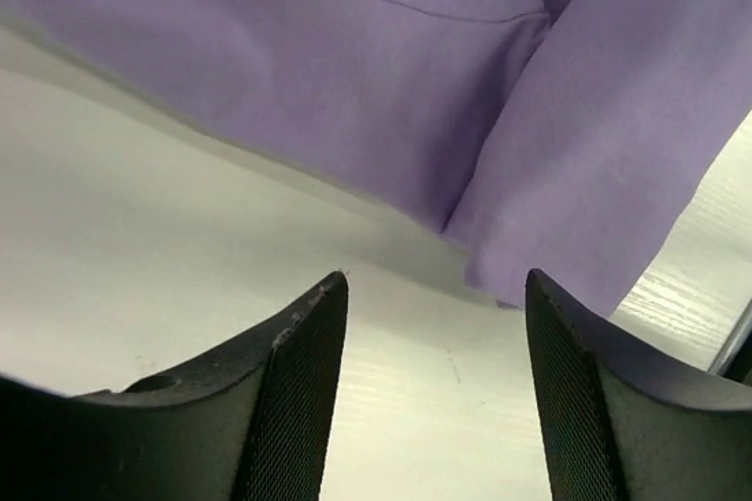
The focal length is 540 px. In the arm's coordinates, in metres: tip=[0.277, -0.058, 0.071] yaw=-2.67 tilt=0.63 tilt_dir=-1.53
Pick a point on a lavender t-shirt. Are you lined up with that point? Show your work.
Lavender t-shirt: pixel (444, 37)
Where the gripper would land, going straight down: (383, 211)
Error right in the picture ≈ 0.024 m
Error up in the picture ≈ 0.065 m
Picture right, in the arm's axes = (cos(yaw), sin(yaw)) = (cos(-2.67), sin(-2.67)) = (-0.891, -0.454)
Picture up, in the arm's axes = (-sin(yaw), cos(yaw)) = (0.454, -0.891)
Move = error right · picture right + error up · picture up = 0.024 · (-0.891, -0.454) + 0.065 · (0.454, -0.891) = (0.008, -0.069) m
New position = tip + move = (0.277, -0.058) + (0.008, -0.069) = (0.285, -0.127) m
Distance to move = √(0.008² + (-0.069)²) = 0.069 m
Lined up (within 0.02 m)? 0.069 ≥ 0.02, so no
